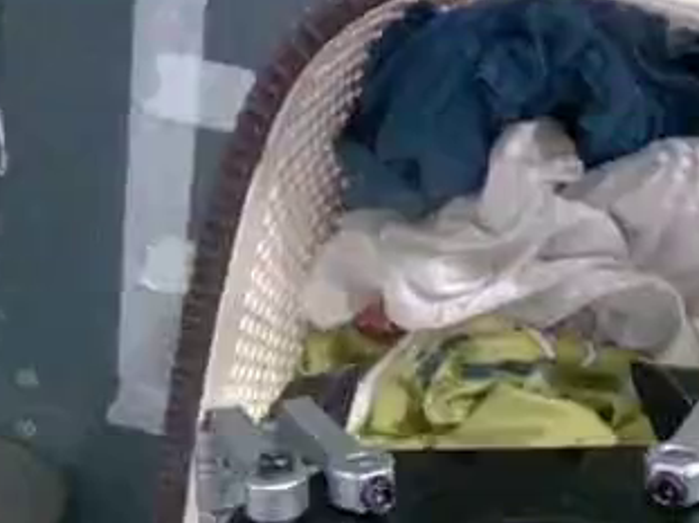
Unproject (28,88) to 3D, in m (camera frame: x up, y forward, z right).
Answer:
(0.132, 0.597, -0.239)

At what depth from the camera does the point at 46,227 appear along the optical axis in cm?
64.7

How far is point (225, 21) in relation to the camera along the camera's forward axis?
55.2 cm

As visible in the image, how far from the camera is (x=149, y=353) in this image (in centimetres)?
68.9

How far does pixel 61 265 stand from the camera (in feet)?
2.170

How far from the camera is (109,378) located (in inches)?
27.80

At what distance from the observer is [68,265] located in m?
0.661

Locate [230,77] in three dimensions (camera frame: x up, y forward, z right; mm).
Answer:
(138, 567, -87)

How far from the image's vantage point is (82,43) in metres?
0.575

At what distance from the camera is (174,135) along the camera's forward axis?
596 mm

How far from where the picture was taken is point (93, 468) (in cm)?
75.6

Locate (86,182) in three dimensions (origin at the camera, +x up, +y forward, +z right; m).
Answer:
(0.064, 0.624, -0.204)
